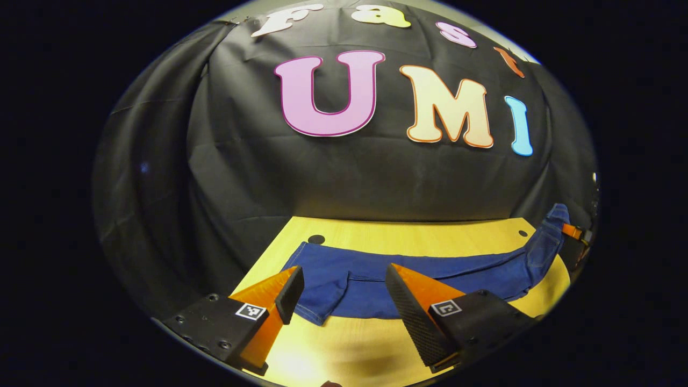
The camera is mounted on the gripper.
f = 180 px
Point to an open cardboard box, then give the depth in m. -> open cardboard box not visible
Now find how far the jeans @ 374,292 is from the point at 398,167. Use m. -> 0.377
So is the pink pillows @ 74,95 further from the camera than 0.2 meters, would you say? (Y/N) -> not in this picture
